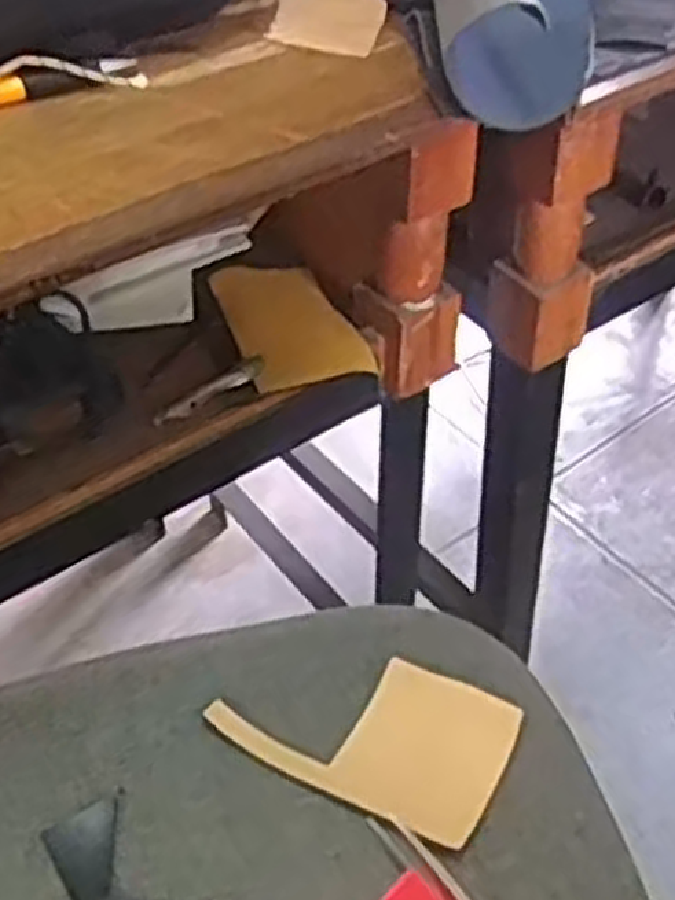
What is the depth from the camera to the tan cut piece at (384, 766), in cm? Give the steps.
Edges: (209, 703), (479, 826)
Actual span across the line of sight ≈ 15.1 cm
Span in pixels = √((479 - 209)² + (826 - 703)²) = 297 px
Focal length ≈ 1100 px
Distance from the camera = focal length · actual span / span in pixels = 1100 · 15.1 / 297 = 55.9 cm
